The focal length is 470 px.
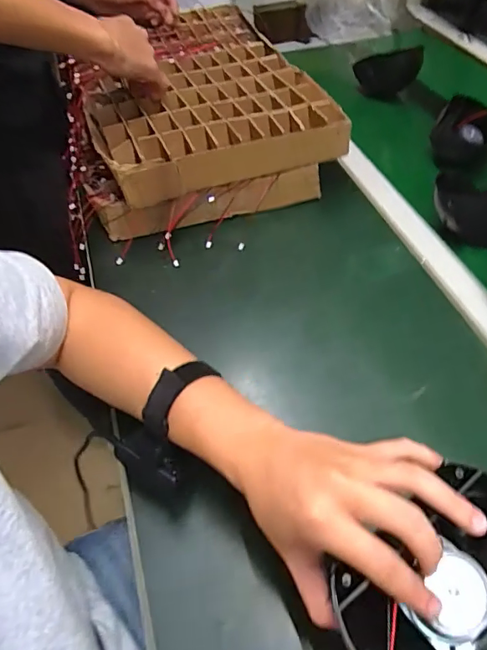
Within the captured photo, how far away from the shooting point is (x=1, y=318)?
346 millimetres

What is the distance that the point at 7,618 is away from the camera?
0.295 meters

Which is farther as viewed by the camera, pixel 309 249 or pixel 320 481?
pixel 309 249

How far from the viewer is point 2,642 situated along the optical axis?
29.5 cm

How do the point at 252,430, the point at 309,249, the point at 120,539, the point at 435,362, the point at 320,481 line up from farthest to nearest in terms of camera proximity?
the point at 309,249
the point at 120,539
the point at 435,362
the point at 252,430
the point at 320,481

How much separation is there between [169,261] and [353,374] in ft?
0.911

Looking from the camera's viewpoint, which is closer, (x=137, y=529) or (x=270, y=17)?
(x=137, y=529)

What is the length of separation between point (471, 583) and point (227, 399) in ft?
0.668

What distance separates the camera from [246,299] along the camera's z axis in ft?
1.884

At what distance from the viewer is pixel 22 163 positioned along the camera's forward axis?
70.3cm

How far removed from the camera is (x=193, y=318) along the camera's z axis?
0.564 meters

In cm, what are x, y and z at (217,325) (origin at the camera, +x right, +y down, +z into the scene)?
(-2.9, -0.1, 55.5)

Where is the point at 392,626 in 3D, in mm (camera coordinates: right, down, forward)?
(82, 165, 261)

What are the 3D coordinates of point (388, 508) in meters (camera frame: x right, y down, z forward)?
(0.082, 0.102, 0.264)

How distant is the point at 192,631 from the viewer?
39.2 cm

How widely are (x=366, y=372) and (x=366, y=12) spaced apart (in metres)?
1.065

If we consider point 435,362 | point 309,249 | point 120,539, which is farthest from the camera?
point 309,249

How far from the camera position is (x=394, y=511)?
26.2 centimetres

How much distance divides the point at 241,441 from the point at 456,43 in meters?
1.104

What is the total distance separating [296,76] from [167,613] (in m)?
0.689

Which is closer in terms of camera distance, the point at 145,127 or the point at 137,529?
the point at 137,529

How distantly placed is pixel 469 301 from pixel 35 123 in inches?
22.30

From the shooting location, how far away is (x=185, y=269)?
0.614 metres
